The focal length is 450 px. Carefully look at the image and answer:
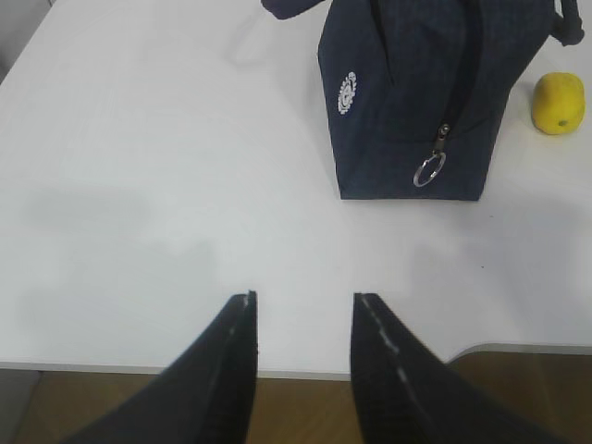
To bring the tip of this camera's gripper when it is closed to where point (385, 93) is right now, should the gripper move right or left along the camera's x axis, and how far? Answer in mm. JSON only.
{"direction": "right", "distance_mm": 65}

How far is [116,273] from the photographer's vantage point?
411 millimetres

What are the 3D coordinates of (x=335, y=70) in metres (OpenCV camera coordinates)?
(0.039, -0.136, 0.455)

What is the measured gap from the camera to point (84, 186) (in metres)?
0.47

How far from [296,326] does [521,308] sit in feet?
0.60

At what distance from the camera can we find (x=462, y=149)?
375 millimetres

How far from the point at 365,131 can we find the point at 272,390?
218 mm

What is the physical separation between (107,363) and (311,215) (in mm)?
213

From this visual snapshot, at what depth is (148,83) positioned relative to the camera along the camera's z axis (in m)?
0.55

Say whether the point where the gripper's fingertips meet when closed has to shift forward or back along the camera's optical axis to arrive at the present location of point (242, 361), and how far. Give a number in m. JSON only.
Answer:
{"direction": "back", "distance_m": 0.024}

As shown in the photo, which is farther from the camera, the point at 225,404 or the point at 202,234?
the point at 202,234

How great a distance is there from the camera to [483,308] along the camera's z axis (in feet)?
1.22

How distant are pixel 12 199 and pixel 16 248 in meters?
0.06

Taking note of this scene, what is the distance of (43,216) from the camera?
1.479 ft

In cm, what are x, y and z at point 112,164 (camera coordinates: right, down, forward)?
(-19.4, -4.5, 48.4)

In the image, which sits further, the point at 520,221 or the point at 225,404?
the point at 520,221

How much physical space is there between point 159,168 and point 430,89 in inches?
11.20

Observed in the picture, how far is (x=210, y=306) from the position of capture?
38.7cm

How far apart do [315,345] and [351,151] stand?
6.59 inches

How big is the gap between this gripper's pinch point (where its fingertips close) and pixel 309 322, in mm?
262

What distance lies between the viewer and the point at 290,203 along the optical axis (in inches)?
17.41

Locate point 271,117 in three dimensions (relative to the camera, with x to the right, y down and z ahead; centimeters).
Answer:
(-2.8, -9.9, 50.8)

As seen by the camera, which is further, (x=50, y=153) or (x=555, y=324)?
(x=50, y=153)

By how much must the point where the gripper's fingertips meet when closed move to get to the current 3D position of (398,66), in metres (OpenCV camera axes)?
(0.070, -0.136, 0.207)

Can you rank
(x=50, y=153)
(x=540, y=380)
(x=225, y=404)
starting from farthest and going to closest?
(x=50, y=153), (x=540, y=380), (x=225, y=404)

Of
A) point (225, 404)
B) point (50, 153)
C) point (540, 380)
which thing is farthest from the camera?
point (50, 153)

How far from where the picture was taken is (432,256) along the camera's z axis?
1.316ft
